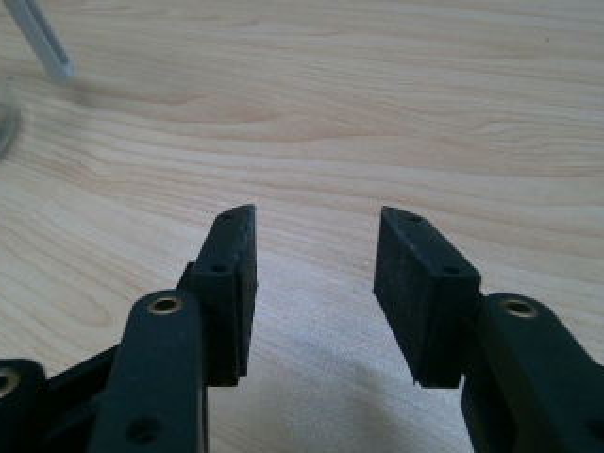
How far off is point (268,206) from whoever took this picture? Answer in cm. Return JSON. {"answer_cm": 17.9}
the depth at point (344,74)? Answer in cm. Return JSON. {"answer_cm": 24.5}
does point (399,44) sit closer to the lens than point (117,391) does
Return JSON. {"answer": false}
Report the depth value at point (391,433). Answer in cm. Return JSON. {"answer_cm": 11.9}
